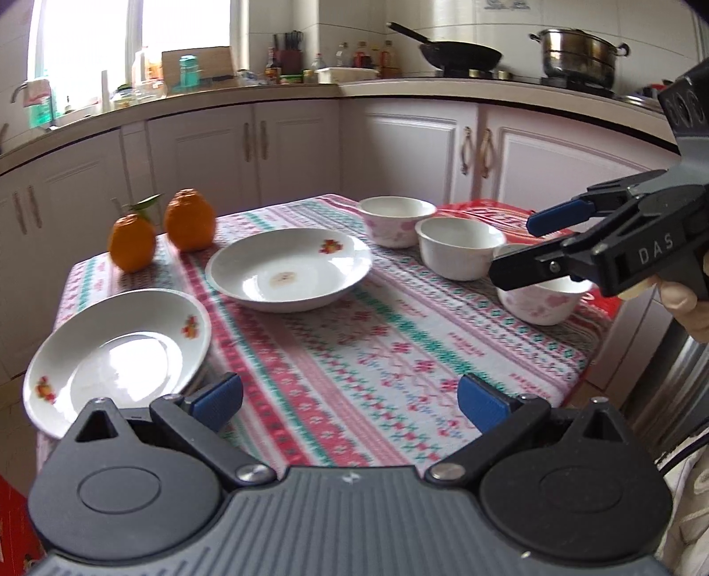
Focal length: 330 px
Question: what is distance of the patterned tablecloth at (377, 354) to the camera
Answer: 27 centimetres.

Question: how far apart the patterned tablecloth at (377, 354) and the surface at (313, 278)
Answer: 14 centimetres.

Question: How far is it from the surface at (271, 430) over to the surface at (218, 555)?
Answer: 18 centimetres.

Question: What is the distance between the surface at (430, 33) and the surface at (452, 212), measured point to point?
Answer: 123 centimetres.

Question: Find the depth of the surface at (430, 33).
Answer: 117 centimetres.

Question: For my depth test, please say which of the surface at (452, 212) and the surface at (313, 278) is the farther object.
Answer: The surface at (452, 212).

